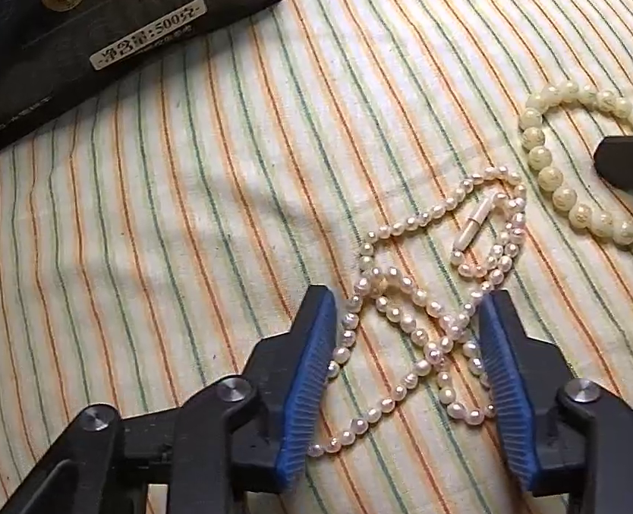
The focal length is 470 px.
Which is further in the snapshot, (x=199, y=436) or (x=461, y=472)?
(x=461, y=472)

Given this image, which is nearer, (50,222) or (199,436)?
(199,436)

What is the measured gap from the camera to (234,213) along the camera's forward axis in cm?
13.6

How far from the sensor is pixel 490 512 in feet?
0.331

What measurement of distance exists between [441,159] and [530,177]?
0.028 metres

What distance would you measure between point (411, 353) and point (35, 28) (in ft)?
0.510

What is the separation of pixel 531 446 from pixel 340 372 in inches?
2.30

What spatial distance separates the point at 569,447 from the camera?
0.213 feet

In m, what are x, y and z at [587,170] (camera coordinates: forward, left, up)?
(0.129, -0.085, 0.026)

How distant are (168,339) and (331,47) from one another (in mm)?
111

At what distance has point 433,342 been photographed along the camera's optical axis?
117 millimetres

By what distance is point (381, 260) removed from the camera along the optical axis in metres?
0.127

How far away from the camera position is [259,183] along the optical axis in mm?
138

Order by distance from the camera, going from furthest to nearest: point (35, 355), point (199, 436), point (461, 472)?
point (35, 355) → point (461, 472) → point (199, 436)

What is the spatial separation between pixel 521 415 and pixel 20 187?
0.169m

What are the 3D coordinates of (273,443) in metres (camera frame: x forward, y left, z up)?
(0.074, 0.008, -0.031)

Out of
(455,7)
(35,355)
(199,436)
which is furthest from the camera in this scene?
(455,7)

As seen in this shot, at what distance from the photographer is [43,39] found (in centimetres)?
12.7

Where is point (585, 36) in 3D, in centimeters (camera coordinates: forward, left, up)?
(14.6, -10.4, 8.5)

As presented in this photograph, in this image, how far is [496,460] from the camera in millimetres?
105

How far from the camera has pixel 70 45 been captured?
0.439 feet

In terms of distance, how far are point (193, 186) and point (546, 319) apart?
110 millimetres
